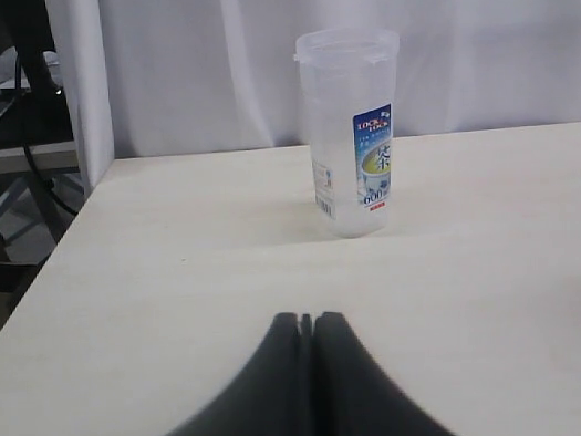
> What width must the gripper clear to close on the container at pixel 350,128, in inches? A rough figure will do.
3 in.
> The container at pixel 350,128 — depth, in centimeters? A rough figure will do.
44 cm.
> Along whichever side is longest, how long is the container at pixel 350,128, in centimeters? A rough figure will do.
18 cm.
